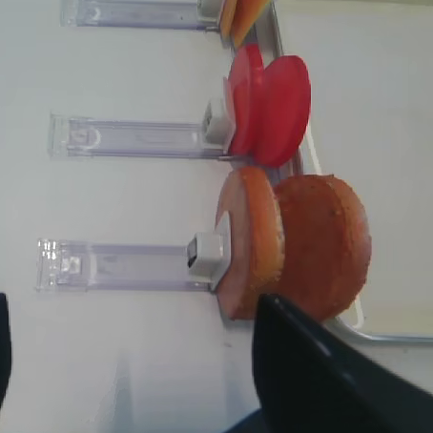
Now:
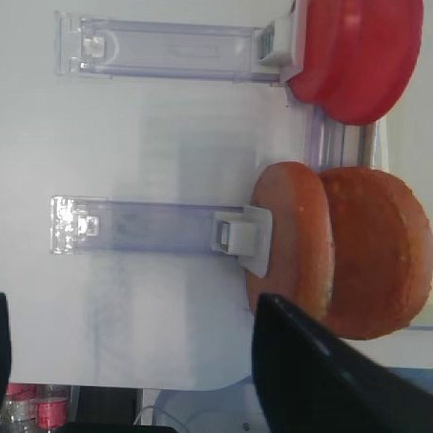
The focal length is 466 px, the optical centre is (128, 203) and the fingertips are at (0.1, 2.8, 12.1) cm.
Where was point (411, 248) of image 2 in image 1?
[342, 201]
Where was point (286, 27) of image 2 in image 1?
[218, 103]
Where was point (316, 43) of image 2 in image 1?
[240, 104]
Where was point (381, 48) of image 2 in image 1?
[284, 97]
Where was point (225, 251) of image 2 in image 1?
[194, 264]
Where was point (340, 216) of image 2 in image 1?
[287, 214]
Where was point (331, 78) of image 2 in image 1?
[254, 122]
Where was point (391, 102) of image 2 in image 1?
[301, 132]
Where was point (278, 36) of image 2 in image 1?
[213, 109]
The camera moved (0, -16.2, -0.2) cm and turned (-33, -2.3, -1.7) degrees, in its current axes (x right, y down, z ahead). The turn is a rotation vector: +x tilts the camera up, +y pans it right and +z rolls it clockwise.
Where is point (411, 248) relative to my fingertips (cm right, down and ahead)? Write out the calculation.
Match in image 1: (342, 201)
Lens distortion: small
With the camera's turn undone = (342, 201) rotated by (33, 2.3, 1.7) degrees = (414, -97)
Parallax in y = -97 - 248 = -345 px
Pixels from centre = -97 - 203 = -300 px
Depth = (focal length * move down - pixels from centre * move ahead) / parallax = (466 * (-16.2) - (-300) * (-0.2)) / (-345) = (-7549.2 - 60) / (-345) = -7609.2 / (-345) = 22.1 cm
Right of the camera ~ 13.2 cm
Down from the camera ~ 2.1 cm
Offset = (right, down, depth) - fingertips = (13.2, 2.1, 22.1) - (0.1, 2.8, 12.1) = (13.1, -0.7, 10.0) cm
If I closed now, would that point be between the fingertips? no
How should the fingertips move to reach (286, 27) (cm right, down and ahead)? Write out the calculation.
Match in image 1: (218, 103)
Lens distortion: small
With the camera's turn undone = (218, 103) rotated by (33, 2.3, 1.7) degrees = (286, -264)
Parallax in y = -264 - 27 = -291 px
Pixels from centre = -264 - 203 = -467 px
Depth = (focal length * move down - pixels from centre * move ahead) / parallax = (466 * (-16.2) - (-467) * (-0.2)) / (-291) = (-7549.2 - 93.4) / (-291) = -7642.6 / (-291) = 26.3 cm
Right of the camera = (x - centre x) * depth / focal length = (286 - 128) * 26.3 / 466 = 8.9 cm
Down from the camera = (y - centre y) * depth / focal length = (27 - 203) * 26.3 / 466 = -9.9 cm
Offset = (right, down, depth) - fingertips = (8.9, -9.9, 26.3) - (0.1, 2.8, 12.1) = (8.8, -12.7, 14.2) cm
If I closed now, would that point be between the fingertips? no
